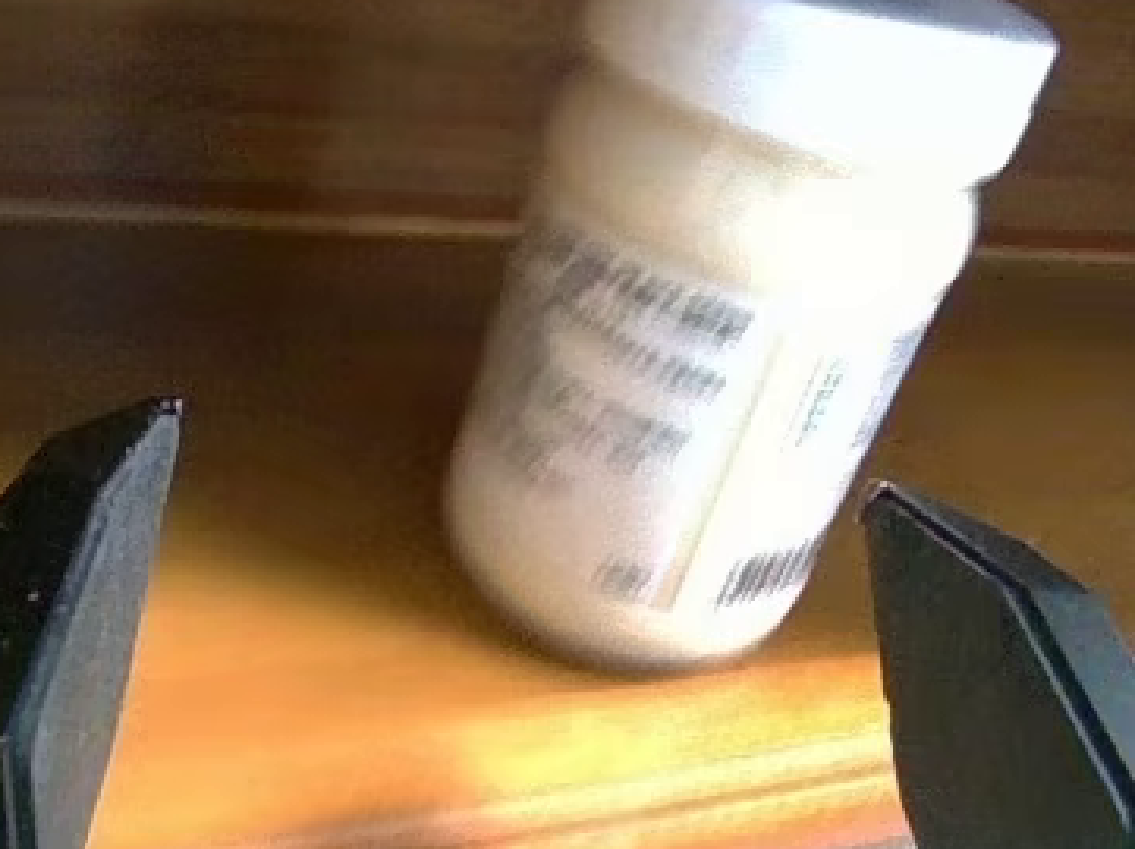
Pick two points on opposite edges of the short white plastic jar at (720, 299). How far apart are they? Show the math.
Actual size ≈ 4.9 cm
Edges: (524, 237), (910, 360)
Size in pixels = √((910 − 524)² + (360 − 237)²) = 405 px
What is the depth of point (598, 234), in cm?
14.5
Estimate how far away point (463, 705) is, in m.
0.157
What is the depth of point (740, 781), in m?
0.157
